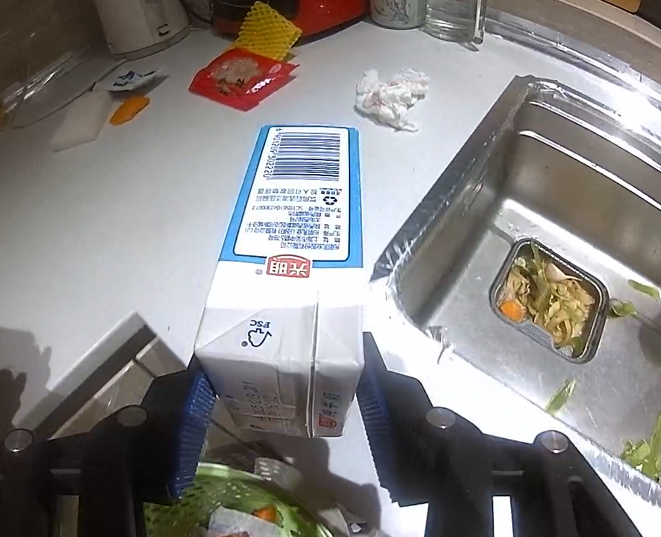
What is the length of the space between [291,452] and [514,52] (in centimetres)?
54.5

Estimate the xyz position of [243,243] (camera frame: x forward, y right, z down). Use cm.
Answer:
(10.9, -2.4, -0.7)

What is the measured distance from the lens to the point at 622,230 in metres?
0.436

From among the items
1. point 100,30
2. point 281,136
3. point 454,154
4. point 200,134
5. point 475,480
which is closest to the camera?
point 475,480

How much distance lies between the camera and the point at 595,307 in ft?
1.488

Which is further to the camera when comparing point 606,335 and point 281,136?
point 606,335

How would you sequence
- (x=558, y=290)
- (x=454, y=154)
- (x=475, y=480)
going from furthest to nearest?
(x=558, y=290), (x=454, y=154), (x=475, y=480)

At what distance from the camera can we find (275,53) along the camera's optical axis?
16.40 inches

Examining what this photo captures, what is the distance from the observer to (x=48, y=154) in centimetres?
37.5

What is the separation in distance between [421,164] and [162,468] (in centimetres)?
29.9

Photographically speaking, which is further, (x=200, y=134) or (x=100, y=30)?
(x=100, y=30)

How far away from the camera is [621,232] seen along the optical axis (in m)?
0.439

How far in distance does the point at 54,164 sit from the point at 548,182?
634 millimetres

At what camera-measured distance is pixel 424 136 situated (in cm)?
33.5

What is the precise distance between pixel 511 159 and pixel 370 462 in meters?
0.444

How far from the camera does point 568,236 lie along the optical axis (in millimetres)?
498

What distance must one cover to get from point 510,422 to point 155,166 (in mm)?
355

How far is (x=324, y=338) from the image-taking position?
93 mm

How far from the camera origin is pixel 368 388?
0.093 meters

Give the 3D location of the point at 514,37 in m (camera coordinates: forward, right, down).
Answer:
(0.457, 0.282, -0.329)

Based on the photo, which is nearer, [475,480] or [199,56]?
[475,480]

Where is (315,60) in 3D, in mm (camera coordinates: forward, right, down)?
(438, -13, -256)
